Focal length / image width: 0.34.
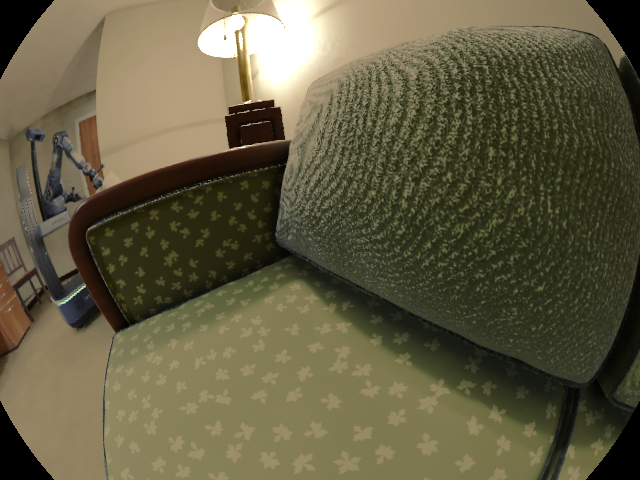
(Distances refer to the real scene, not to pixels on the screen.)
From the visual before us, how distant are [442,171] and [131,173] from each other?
1757 millimetres

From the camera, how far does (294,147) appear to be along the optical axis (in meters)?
0.35

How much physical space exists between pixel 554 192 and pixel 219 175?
0.45 meters

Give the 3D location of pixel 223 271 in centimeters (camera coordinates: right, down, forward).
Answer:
(-19.7, 6.4, 40.7)

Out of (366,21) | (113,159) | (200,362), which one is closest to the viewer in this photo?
(200,362)

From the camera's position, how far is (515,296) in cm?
10.5

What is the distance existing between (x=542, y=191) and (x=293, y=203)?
0.988 feet

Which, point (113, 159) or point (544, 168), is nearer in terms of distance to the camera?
point (544, 168)

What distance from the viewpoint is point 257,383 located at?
192 mm

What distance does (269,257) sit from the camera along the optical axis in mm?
467

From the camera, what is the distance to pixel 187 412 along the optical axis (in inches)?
5.68

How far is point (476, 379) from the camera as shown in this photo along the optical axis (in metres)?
0.14

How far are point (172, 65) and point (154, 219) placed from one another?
1.68m

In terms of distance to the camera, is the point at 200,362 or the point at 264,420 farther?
the point at 200,362

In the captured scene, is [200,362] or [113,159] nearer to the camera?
[200,362]

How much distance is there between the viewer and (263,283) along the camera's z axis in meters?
0.37

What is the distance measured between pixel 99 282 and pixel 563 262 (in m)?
0.59

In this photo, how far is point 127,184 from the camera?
253 mm

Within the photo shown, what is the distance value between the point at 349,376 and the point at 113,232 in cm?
42.3

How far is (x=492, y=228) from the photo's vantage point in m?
0.12

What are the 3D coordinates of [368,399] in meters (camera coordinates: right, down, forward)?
(0.046, 0.150, 0.161)

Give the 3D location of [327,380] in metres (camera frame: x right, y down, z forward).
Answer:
(0.008, 0.144, 0.189)

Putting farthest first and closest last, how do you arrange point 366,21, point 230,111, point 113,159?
point 113,159 > point 230,111 > point 366,21
